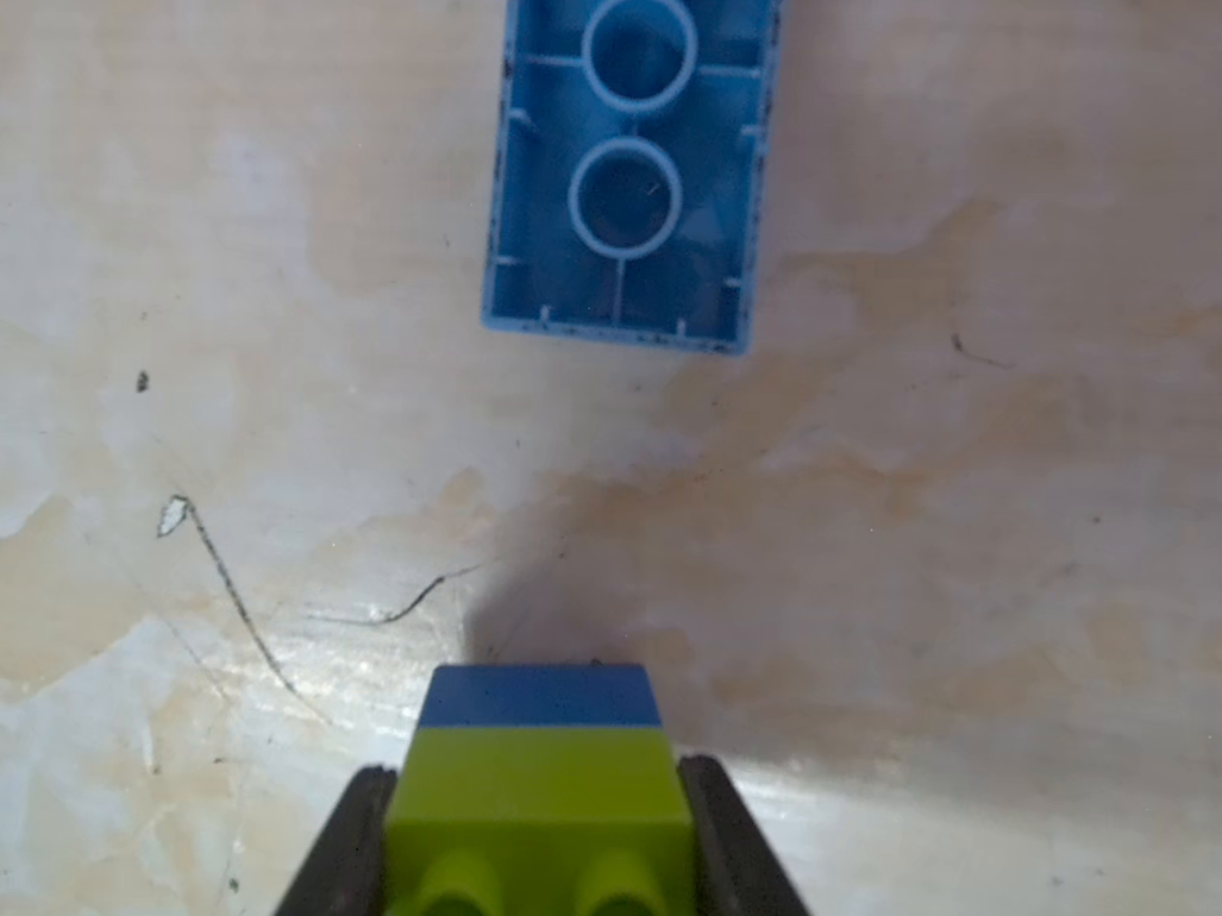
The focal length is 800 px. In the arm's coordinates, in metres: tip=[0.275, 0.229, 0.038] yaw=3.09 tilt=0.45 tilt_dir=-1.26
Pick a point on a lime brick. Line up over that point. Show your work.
Lime brick: at (539, 855)
Where the gripper would land: (545, 811)
Error right in the image: about 0.002 m
Error up in the image: about 0.005 m, after correcting for the viewing angle (in raw pixels, the point is below the landing spot)
Image right, in the arm's axes = (cos(yaw), sin(yaw)) = (cos(3.09), sin(3.09)) = (-0.999, 0.052)
Image up, in the arm's axes = (-sin(yaw), cos(yaw)) = (-0.052, -0.999)
Move = error right * image right + error up * image up = 0.002 * (-0.999, 0.052) + 0.005 * (-0.052, -0.999) = (-0.002, -0.005) m
New position = tip + move = (0.275, 0.229) + (-0.002, -0.005) = (0.273, 0.224) m
Length of the move = sqrt((-0.002)^2 + (-0.005)^2) = 0.005 m
Lined up already (within 0.02 m)? 0.005 < 0.02, so yes
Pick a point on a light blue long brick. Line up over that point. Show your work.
Light blue long brick: at (645, 39)
Where the gripper would land: (545, 811)
Error right in the image: about 0.011 m
Error up in the image: about 0.087 m
Image right, in the arm's axes = (cos(yaw), sin(yaw)) = (cos(3.09), sin(3.09)) = (-0.999, 0.052)
Image up, in the arm's axes = (-sin(yaw), cos(yaw)) = (-0.052, -0.999)
Move = error right * image right + error up * image up = 0.011 * (-0.999, 0.052) + 0.087 * (-0.052, -0.999) = (-0.016, -0.086) m
New position = tip + move = (0.275, 0.229) + (-0.016, -0.086) = (0.259, 0.143) m
Length of the move = sqrt((-0.016)^2 + (-0.086)^2) = 0.087 m
Lined up already (within 0.02 m)? 0.087 >= 0.02, so no
